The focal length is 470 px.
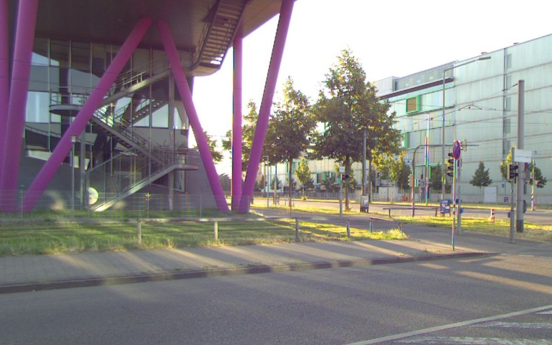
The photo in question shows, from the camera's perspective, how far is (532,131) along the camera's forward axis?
74.2m

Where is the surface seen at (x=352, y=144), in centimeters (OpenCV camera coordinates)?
(624, -217, 3794)

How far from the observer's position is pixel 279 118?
4940 cm

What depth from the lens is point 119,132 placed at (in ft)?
107

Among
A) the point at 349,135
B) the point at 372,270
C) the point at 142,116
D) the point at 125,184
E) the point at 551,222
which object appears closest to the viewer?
the point at 372,270

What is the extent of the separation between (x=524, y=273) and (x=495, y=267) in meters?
1.00

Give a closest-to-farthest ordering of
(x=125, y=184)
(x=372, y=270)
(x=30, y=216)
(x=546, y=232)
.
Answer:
1. (x=372, y=270)
2. (x=546, y=232)
3. (x=30, y=216)
4. (x=125, y=184)

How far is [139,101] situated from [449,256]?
108ft

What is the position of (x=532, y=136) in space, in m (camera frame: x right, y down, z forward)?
(42.20, -5.69, 74.03)

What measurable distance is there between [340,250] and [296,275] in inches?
134

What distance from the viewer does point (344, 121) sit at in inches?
1476

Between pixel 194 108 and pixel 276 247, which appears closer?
pixel 276 247

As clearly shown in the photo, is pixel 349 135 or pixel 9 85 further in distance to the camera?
pixel 349 135

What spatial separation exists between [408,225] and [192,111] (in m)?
16.8

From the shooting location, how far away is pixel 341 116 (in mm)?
37478

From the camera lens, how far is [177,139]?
36721mm

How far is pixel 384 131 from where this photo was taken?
38.1 meters

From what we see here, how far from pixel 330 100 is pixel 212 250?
26.9 metres

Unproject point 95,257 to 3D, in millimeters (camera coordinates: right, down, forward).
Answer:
(-3839, 1764, 10409)

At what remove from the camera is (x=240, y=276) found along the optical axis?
362 inches

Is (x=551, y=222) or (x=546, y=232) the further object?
(x=551, y=222)

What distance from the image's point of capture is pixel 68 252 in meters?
11.2

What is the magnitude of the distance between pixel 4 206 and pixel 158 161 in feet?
33.3
